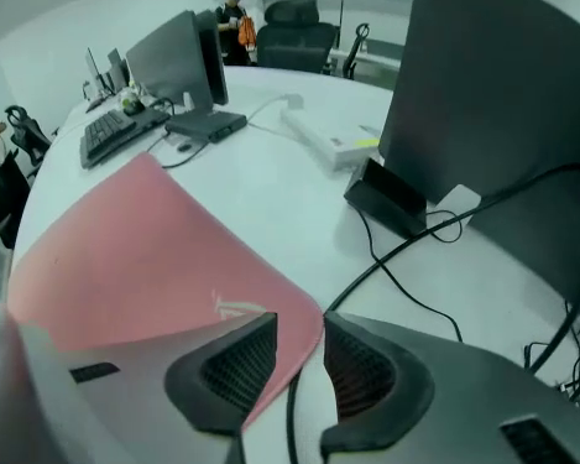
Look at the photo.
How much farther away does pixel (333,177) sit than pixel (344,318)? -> 14.9 centimeters
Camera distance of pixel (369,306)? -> 14.9 centimeters
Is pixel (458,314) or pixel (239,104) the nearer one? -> Pixel (458,314)
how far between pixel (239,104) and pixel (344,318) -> 55.4 centimeters
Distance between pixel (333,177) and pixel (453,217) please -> 16.3 centimeters
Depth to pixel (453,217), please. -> 17.5 centimeters
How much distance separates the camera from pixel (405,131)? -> 16.3 centimeters
